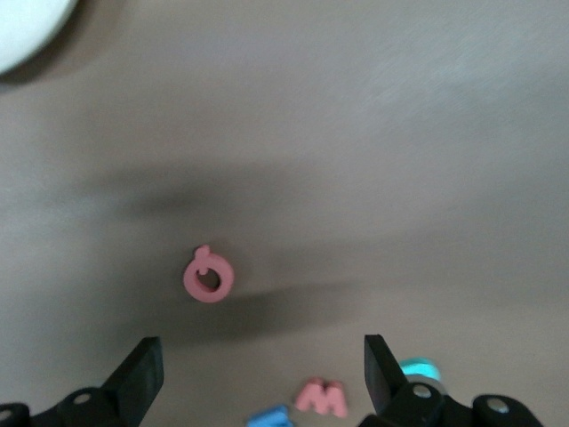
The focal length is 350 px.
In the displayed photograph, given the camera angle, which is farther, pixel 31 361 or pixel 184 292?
pixel 31 361

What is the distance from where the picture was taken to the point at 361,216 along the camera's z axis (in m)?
0.222

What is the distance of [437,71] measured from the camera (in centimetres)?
20.0

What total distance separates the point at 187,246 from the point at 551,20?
0.838ft

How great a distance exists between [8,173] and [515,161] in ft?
1.076

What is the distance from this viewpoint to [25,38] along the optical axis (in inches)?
7.60

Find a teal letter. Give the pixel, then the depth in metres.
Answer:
(419, 366), 0.235 metres

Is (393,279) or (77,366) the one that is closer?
(393,279)

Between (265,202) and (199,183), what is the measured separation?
1.75 inches

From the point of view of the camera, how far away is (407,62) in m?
0.200

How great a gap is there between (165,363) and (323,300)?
128mm

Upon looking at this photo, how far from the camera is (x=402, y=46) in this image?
0.651 feet

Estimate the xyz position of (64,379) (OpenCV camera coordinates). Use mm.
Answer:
(-171, 127, 263)

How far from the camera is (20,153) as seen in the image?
226mm

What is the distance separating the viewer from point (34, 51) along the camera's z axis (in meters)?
0.191

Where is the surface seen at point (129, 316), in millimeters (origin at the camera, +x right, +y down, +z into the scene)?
(-114, 73, 248)

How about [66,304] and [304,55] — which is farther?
[66,304]

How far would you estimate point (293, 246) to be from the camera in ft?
0.751
